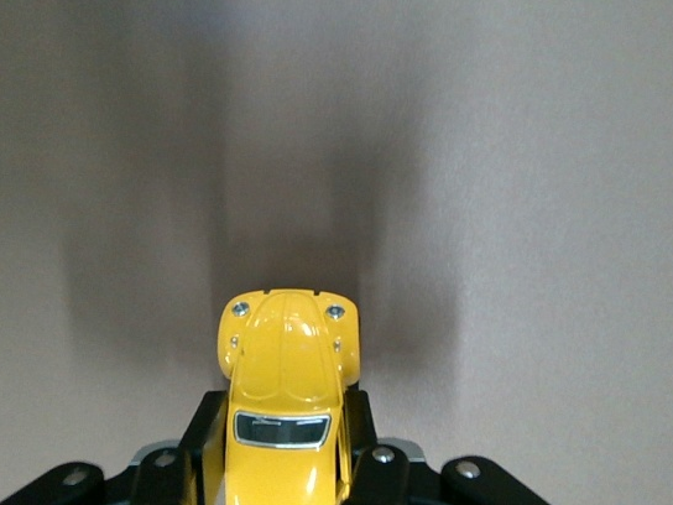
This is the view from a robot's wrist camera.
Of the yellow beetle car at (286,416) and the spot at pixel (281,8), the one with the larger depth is the spot at pixel (281,8).
